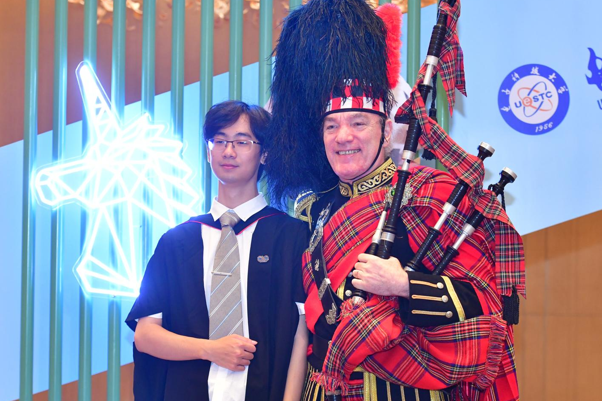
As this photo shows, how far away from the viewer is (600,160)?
3.28m

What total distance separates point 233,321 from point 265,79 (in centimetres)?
113

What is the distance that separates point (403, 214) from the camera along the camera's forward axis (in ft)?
5.63

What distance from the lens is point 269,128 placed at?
2073 millimetres

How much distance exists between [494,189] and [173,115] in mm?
1403

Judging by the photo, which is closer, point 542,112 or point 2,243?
point 542,112

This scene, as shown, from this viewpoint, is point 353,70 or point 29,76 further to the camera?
point 29,76

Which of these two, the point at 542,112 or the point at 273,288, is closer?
the point at 273,288

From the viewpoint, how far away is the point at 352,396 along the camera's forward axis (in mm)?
1700

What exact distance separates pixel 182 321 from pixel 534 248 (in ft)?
11.5

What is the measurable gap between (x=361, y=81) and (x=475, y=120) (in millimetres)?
1366

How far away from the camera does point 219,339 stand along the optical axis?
6.17 ft

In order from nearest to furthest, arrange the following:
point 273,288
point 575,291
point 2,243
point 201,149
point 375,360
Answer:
point 375,360
point 273,288
point 201,149
point 2,243
point 575,291

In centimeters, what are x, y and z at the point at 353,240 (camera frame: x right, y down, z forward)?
(14, 11, 175)

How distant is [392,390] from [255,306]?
487mm

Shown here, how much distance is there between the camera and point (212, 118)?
2.08 m

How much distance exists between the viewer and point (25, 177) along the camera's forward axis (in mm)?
2733

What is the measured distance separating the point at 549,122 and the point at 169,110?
5.85 feet

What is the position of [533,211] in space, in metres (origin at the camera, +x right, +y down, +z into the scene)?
(1.08, 0.05, 3.09)

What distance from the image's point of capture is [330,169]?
81.3 inches

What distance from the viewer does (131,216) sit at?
2690 mm

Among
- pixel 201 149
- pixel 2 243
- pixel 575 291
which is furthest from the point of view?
pixel 575 291

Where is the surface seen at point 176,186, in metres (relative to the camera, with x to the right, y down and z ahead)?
(-0.49, -0.05, 2.64)
